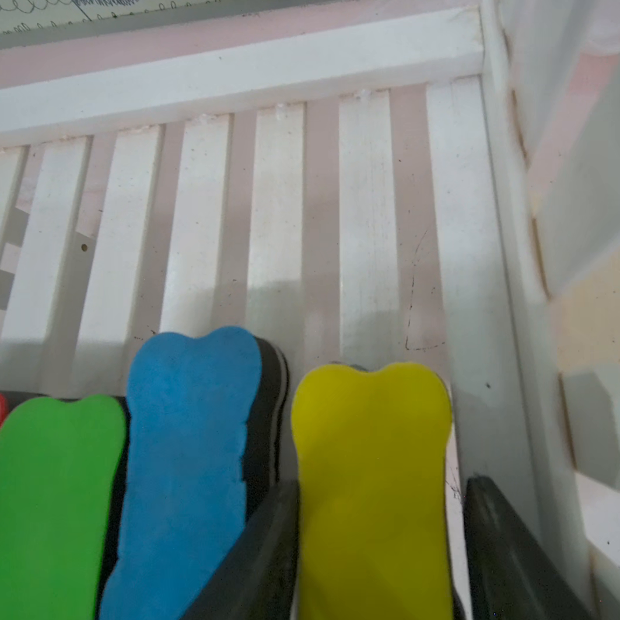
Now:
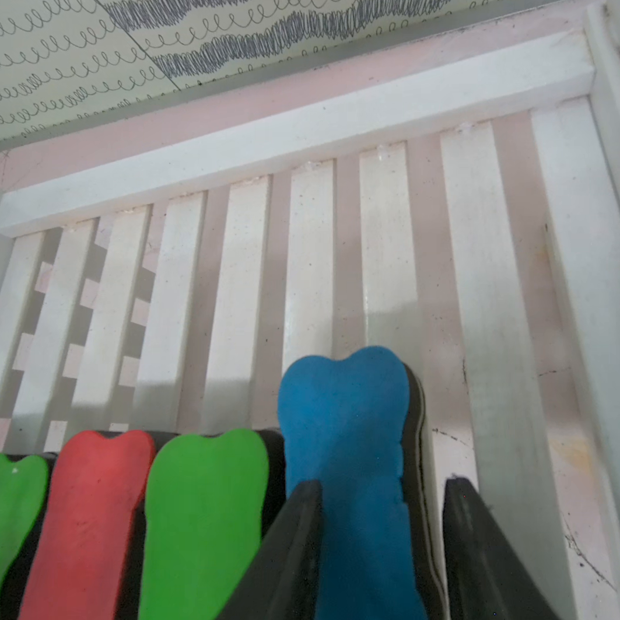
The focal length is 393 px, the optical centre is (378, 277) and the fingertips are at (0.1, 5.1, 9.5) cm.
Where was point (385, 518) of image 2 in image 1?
[222, 496]
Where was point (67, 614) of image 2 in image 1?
out of view
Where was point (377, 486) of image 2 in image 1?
[218, 464]
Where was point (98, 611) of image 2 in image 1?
out of view
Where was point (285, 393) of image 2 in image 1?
[137, 370]
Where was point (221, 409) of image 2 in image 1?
[92, 370]
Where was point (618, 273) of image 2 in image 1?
[484, 248]
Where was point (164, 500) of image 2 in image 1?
[10, 463]
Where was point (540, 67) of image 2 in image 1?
[435, 41]
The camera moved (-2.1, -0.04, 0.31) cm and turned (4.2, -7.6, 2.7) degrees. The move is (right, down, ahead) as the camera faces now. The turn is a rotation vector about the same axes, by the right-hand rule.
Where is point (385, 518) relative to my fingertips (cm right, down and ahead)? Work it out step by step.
Same point in image 1: (222, 496)
Lens distortion: small
With the camera's turn undone = (222, 496) rotated by (-4.2, 7.6, -2.7) degrees = (285, 531)
Disparity in x = 285 - 385 = -100 px
Pixels from centre = 285 - 378 = -93 px
Depth = (focal length * move right - pixels from centre * move ahead) / disparity = (393 * (-2.1) - (-93) * 0.31) / (-100) = (-825.3 - (-28.83)) / (-100) = -796.47 / (-100) = 8.0 cm
Right of the camera ~ 0.1 cm
Down from the camera ~ 4.6 cm
From the fingertips = (right, down, depth) - fingertips = (0.1, 4.6, 8.0) - (0.1, 5.1, 9.5) = (0.0, -0.5, -1.5) cm
Would closing now pinch that exact spot? maybe
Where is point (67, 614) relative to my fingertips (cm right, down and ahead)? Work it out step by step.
Same point in image 1: out of view, so can't triangulate
Depth by eye ~ 10.5 cm
Right of the camera ~ -8.3 cm
Down from the camera ~ 8.4 cm
From the fingertips = (right, down, depth) - fingertips = (-8.3, 8.4, 10.5) - (0.1, 5.1, 9.5) = (-8.4, 3.3, 1.0) cm
Would closing now pinch that exact spot? no
